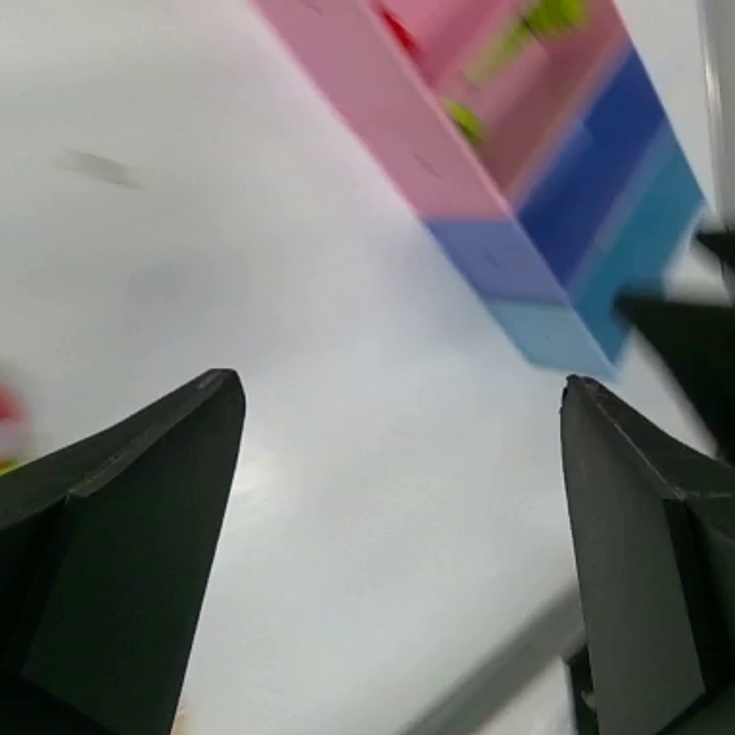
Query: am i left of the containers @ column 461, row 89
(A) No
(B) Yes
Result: B
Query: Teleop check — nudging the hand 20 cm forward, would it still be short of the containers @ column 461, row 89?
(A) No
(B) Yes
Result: B
